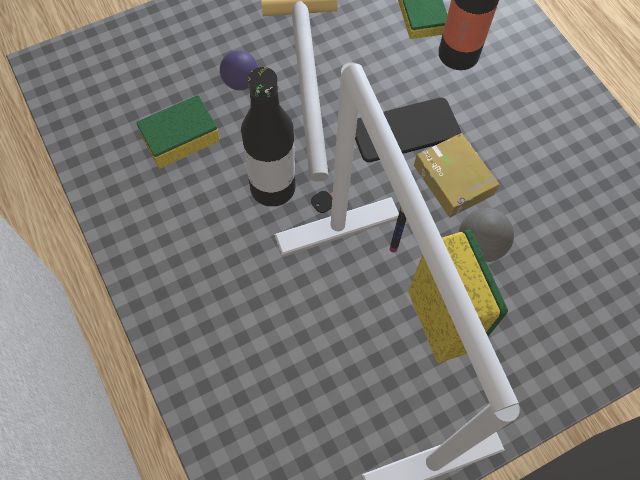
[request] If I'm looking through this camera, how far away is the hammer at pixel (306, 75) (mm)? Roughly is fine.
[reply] 981
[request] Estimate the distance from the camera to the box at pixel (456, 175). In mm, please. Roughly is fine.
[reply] 915
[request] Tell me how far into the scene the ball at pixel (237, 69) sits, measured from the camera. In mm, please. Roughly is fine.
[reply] 954
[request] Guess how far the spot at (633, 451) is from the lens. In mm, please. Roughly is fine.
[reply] 821
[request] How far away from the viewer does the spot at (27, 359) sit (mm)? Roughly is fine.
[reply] 1044
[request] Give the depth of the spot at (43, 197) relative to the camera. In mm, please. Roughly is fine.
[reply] 1772
